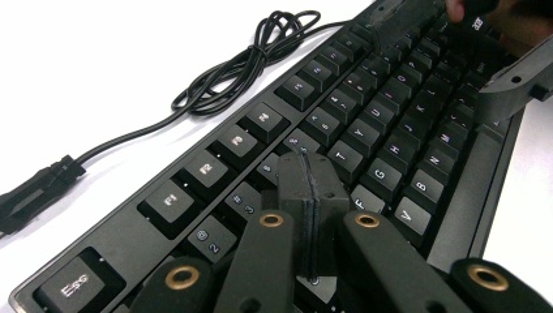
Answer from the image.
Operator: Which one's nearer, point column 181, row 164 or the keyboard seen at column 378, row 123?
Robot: point column 181, row 164
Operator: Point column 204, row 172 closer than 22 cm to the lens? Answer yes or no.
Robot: yes
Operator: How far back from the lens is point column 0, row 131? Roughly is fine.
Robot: about 13 cm
